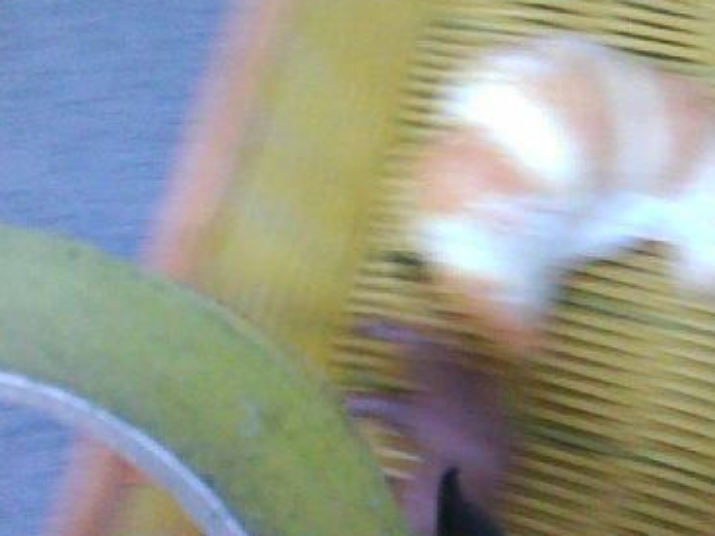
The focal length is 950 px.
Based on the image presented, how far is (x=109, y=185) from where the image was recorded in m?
0.315

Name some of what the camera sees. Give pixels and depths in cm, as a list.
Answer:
- yellow basket (649, 521): 27.5 cm
- tape (166, 404): 8.9 cm

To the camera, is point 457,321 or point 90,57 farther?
point 90,57

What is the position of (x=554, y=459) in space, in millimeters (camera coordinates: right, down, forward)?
(57, 56, 278)

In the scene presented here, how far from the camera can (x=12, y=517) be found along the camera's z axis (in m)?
0.282

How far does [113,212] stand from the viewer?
31.2 centimetres

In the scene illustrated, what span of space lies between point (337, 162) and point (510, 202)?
0.050m

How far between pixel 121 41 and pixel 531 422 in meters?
0.187

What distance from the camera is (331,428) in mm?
91

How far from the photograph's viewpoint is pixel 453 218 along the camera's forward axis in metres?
0.276

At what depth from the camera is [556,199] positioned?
0.852 feet

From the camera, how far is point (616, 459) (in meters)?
0.279

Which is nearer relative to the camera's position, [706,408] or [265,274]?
[265,274]

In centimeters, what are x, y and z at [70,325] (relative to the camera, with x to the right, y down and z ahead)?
(-2.7, 0.5, 9.1)

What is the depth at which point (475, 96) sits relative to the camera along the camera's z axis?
282 millimetres

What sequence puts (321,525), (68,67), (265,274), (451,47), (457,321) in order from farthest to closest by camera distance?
(68,67) > (451,47) > (457,321) > (265,274) > (321,525)

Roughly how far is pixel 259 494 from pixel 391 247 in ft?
0.654
